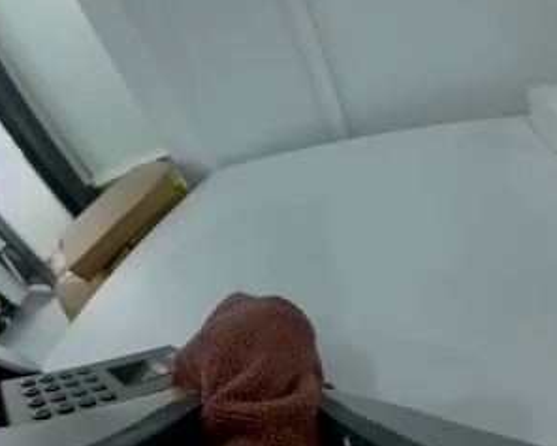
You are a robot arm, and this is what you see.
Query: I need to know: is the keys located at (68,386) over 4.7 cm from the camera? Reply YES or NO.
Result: YES
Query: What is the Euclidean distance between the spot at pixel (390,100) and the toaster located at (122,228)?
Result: Toaster not visible
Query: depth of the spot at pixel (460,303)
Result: 17.8 cm
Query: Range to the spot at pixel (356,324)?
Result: 19.9 cm
